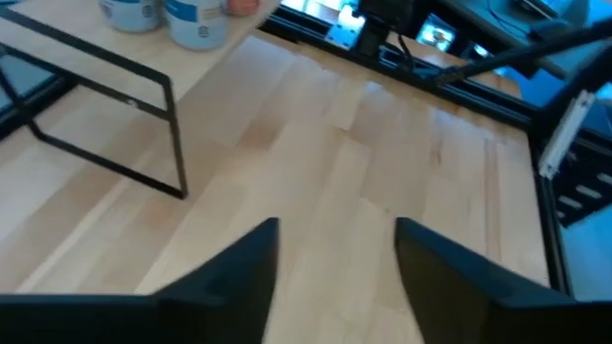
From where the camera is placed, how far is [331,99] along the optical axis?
0.559 m

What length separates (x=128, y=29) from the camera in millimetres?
321

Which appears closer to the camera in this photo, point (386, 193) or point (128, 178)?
point (128, 178)

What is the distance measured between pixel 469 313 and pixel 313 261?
1.068ft

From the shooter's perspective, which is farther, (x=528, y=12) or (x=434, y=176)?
(x=528, y=12)

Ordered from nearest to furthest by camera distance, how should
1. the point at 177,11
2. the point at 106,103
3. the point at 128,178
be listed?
the point at 177,11
the point at 128,178
the point at 106,103

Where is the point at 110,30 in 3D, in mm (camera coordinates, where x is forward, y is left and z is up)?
(324, 196, 142)

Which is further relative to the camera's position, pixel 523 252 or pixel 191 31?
pixel 523 252

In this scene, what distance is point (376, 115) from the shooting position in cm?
55.9

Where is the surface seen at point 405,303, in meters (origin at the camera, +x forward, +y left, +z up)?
(0.373, -0.115, -0.152)

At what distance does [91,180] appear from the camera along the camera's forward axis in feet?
1.248

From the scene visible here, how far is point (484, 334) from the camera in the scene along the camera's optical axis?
60mm

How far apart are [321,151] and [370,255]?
16.7 cm

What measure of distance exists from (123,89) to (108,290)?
195 millimetres

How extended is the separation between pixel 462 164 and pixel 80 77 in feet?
1.717

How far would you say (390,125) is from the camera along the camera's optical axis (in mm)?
552

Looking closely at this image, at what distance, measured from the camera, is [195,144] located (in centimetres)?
44.2

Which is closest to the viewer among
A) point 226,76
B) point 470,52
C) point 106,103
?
point 106,103

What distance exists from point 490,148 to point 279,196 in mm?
397

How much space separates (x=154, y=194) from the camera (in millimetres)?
387

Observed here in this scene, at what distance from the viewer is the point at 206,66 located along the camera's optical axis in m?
0.323

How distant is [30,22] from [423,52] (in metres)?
0.671

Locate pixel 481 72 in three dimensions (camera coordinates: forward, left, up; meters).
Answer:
(0.574, -0.311, 0.177)
